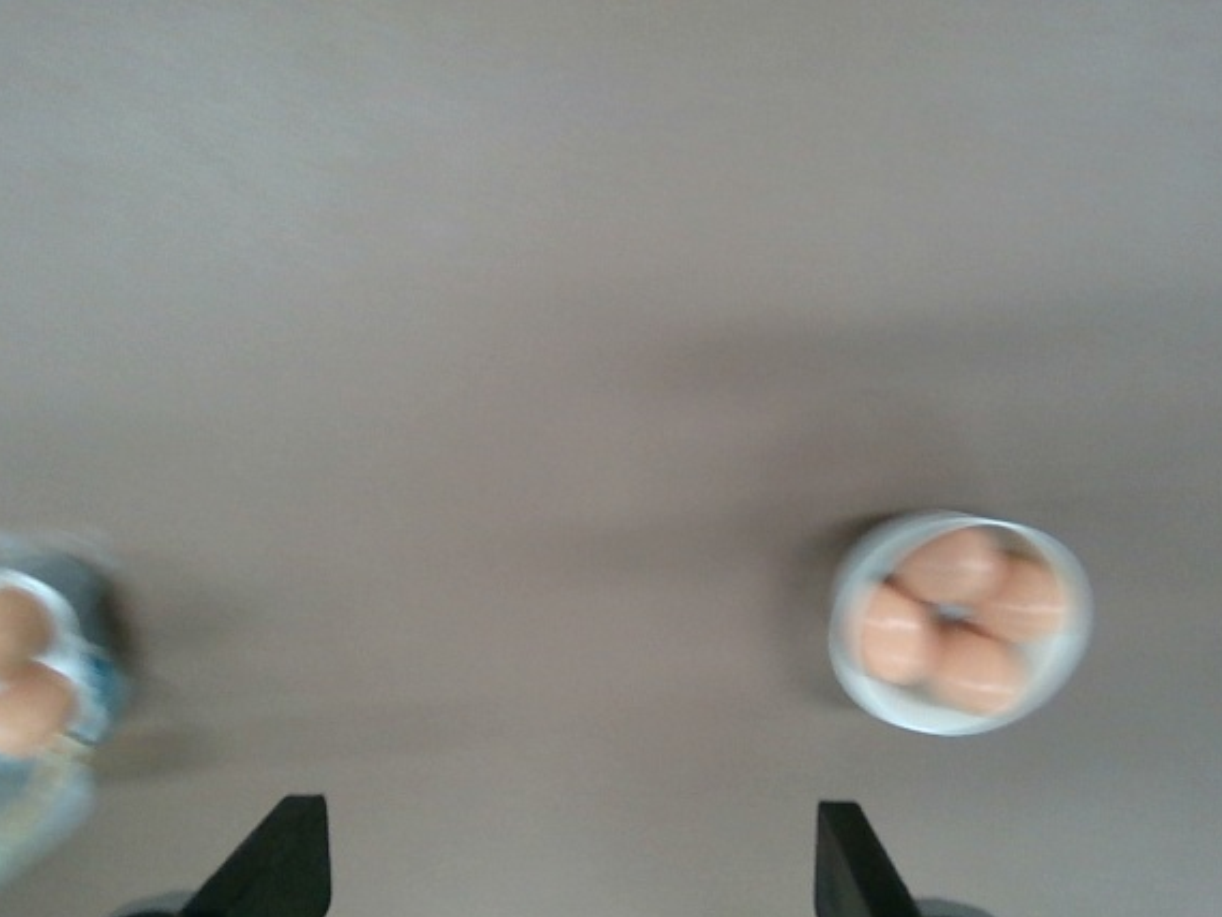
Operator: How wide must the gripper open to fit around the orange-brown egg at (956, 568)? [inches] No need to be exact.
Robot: 2
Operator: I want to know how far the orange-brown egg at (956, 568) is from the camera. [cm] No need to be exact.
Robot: 39
